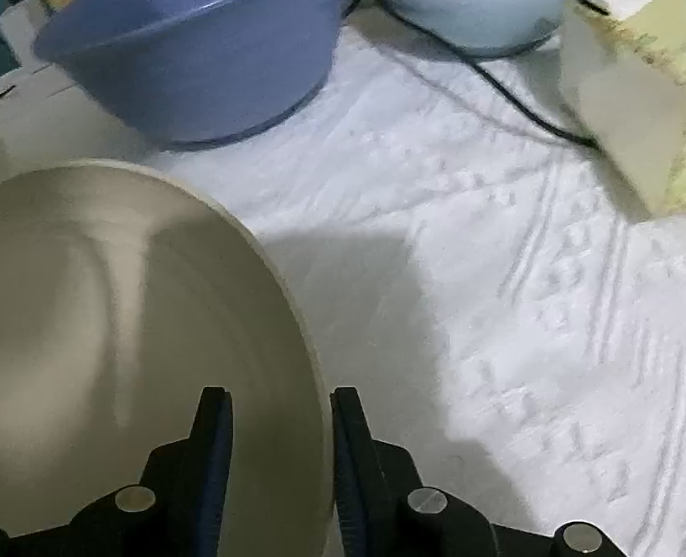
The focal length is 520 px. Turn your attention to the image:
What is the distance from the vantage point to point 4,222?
158mm

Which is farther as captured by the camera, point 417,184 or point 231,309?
point 417,184

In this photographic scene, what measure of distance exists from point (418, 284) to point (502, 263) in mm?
29

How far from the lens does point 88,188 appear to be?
15.5 cm

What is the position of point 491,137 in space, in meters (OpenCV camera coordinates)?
(0.063, -0.057, 0.201)

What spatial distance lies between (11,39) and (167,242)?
0.298 m

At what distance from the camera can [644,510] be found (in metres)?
0.104

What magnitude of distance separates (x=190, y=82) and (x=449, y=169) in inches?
4.18

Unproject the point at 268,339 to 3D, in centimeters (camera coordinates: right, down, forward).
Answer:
(-1.9, 1.6, 12.9)

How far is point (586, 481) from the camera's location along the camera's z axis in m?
0.113

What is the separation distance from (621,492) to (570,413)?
1.05 inches

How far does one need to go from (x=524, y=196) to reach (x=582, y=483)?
0.103 meters

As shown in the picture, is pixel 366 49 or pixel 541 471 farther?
pixel 366 49

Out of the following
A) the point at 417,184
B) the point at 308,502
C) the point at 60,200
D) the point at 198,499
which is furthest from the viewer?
the point at 417,184

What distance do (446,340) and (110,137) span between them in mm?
231

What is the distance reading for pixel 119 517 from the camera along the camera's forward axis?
6.7 centimetres

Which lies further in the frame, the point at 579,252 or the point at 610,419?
the point at 579,252

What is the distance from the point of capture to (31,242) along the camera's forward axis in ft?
0.532

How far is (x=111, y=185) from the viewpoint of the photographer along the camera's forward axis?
0.152 m

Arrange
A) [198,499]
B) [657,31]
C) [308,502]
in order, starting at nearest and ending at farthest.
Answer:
[198,499] → [308,502] → [657,31]

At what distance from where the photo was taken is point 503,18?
20.2 centimetres

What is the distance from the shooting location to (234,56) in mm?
177

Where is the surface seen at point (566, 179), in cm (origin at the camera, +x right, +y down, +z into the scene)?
(8.5, -3.6, 17.8)
